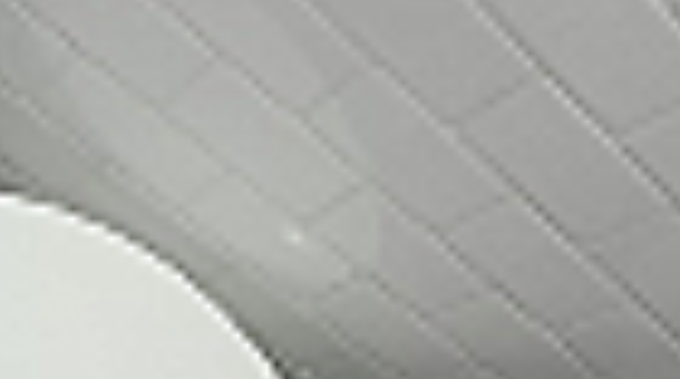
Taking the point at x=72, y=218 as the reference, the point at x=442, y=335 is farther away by 11 cm.
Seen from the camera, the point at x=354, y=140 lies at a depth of 66 cm.
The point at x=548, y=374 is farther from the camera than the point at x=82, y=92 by 16 cm.
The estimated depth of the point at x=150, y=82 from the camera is 65 cm.
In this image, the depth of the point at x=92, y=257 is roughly 70 cm.
